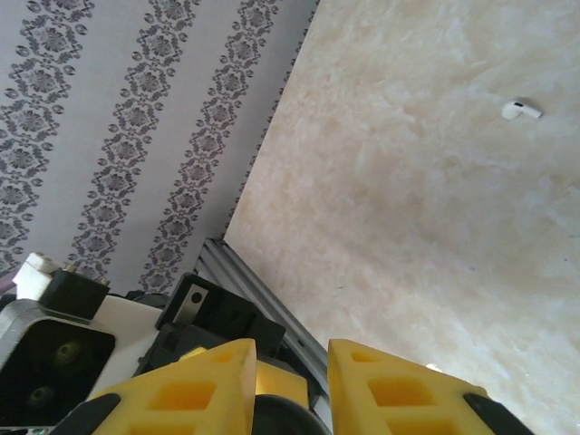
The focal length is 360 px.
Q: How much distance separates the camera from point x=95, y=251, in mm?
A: 639 millimetres
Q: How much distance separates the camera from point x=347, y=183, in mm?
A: 475 millimetres
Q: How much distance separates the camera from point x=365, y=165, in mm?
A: 456 millimetres
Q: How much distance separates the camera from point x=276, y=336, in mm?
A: 209 millimetres
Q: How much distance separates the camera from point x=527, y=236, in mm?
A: 301 millimetres
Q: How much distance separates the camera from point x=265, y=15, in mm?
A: 640 millimetres
